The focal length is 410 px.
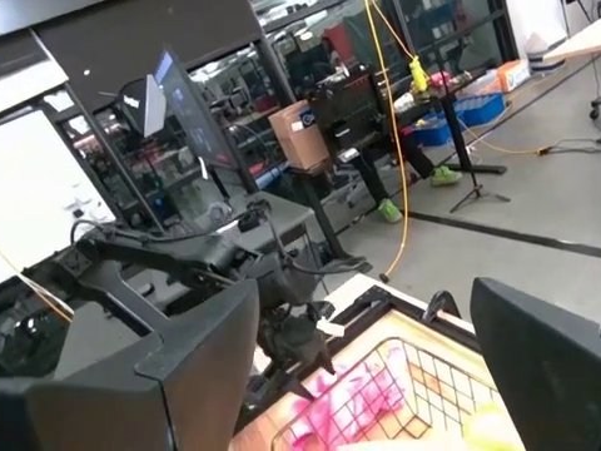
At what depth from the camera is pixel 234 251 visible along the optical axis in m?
0.579

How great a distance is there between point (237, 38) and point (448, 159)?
2.229 meters

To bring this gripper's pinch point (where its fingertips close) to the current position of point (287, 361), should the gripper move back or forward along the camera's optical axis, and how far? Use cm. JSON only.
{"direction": "forward", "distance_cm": 46.6}

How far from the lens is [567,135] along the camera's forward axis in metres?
3.183

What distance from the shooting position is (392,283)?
2.520 metres

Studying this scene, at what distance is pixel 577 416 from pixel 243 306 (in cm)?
6.6

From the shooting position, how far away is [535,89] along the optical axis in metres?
4.579

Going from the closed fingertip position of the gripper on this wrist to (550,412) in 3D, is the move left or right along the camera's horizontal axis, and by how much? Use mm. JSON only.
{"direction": "right", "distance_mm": 27}

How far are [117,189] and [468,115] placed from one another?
3706 millimetres

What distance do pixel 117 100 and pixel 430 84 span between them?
2556 millimetres

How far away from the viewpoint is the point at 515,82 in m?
4.706

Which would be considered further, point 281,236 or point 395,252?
point 395,252

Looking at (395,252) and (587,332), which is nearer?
(587,332)

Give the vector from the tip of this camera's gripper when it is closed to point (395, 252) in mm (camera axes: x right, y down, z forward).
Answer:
(656, 172, 2738)

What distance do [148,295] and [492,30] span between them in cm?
520.2

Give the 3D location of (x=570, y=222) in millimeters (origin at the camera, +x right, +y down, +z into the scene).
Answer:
(1567, -18, 2235)

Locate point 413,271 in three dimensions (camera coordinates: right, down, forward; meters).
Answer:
(0.725, 0.291, 2.541)

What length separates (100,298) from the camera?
665 millimetres

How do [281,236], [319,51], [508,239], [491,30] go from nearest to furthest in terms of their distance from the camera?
1. [281,236]
2. [508,239]
3. [319,51]
4. [491,30]

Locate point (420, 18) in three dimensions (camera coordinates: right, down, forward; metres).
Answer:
(1.342, -2.315, 4.442)

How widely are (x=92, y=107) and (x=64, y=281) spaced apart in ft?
10.664

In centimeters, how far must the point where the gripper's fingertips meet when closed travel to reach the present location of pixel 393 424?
56.8

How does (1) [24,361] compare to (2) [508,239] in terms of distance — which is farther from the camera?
(1) [24,361]

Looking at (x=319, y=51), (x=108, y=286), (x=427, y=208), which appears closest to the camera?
(x=108, y=286)

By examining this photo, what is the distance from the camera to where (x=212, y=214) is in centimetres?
147.2

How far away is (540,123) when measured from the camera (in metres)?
3.677

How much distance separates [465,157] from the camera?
328.0 centimetres
